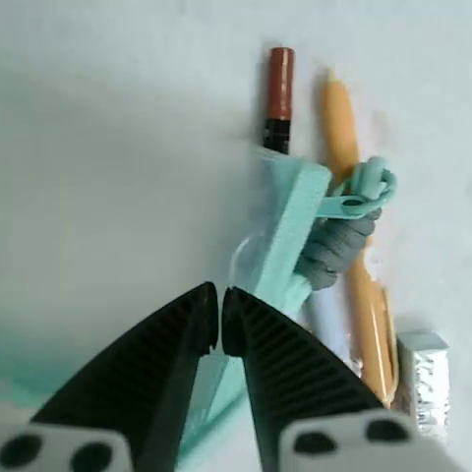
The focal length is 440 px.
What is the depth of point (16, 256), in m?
0.18
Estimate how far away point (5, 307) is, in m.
0.18
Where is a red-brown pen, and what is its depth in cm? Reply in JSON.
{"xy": [279, 88], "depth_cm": 16.6}
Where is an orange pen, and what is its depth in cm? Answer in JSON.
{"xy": [369, 313], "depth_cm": 17.9}
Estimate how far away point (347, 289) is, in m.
0.18
